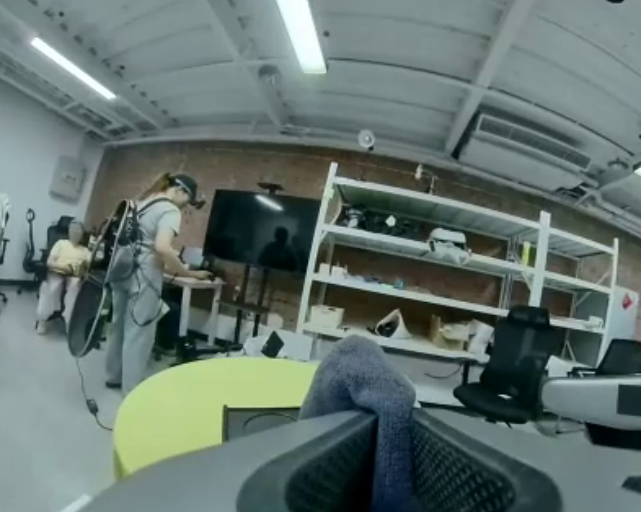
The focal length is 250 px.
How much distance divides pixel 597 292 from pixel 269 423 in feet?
11.18

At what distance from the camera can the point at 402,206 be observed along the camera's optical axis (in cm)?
240.7

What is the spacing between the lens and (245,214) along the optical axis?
262.5 centimetres

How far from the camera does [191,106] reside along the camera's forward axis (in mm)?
3361

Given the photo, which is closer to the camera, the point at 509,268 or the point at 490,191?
the point at 509,268

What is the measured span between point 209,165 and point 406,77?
270.7 centimetres

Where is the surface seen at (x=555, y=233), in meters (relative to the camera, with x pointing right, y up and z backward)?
(2.183, 0.294, -1.681)

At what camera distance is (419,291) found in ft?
8.28

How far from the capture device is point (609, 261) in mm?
1900

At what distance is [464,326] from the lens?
1773 millimetres

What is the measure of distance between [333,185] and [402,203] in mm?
679

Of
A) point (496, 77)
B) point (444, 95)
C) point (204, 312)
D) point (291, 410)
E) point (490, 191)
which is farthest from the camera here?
point (204, 312)

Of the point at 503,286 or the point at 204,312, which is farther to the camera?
the point at 204,312

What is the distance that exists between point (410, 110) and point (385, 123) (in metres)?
0.41

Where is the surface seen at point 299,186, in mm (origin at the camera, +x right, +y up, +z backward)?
(-269, 834, -3056)

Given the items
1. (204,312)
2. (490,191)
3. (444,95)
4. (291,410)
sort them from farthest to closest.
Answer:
(204,312) > (490,191) > (444,95) > (291,410)

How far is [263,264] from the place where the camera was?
2.51m

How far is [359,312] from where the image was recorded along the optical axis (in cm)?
264.1

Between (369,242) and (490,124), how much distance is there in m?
1.67

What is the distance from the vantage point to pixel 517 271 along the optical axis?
1809 mm

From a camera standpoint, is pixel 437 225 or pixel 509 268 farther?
pixel 437 225

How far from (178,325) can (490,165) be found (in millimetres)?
3691

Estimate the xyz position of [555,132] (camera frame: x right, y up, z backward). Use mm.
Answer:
(2294, 1421, -1724)
